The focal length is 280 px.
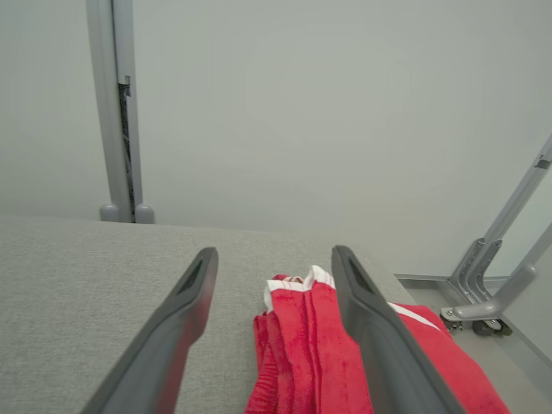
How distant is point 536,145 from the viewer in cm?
67.5

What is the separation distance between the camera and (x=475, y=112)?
0.611 m

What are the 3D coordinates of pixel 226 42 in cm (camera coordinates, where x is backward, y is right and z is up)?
(-47.4, -8.4, 27.5)

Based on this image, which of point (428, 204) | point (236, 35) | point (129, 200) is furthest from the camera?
point (428, 204)

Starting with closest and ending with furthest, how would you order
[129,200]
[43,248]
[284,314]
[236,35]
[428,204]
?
[284,314] → [43,248] → [236,35] → [129,200] → [428,204]

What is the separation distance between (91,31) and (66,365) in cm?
47.2

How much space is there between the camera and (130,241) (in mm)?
326

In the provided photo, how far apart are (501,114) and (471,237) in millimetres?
358

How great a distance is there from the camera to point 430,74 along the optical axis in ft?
1.823

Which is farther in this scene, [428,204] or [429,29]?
[428,204]

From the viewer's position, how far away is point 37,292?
23.5 centimetres

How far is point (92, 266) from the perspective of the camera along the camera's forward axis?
277mm

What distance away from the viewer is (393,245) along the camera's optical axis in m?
0.797

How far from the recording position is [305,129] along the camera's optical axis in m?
0.579

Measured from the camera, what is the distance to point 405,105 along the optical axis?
0.582m

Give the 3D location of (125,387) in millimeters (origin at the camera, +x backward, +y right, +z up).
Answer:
(-56, -30, -36)

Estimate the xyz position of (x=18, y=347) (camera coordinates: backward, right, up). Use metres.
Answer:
(-0.193, -0.184, -0.101)

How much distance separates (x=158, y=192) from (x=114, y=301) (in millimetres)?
402

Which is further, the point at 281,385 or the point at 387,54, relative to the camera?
the point at 387,54

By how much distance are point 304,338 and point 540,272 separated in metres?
0.852

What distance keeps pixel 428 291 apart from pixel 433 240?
0.719 ft

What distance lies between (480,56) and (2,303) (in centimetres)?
78.9

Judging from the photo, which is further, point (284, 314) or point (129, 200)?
point (129, 200)
